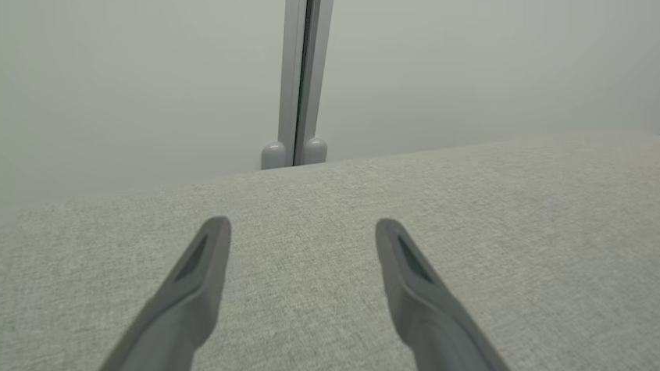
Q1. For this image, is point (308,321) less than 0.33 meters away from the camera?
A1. Yes

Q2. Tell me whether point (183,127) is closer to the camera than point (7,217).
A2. No

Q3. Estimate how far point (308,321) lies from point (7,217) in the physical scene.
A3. 0.203 meters

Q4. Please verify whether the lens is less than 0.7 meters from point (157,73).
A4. Yes

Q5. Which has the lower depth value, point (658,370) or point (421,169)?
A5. Point (658,370)

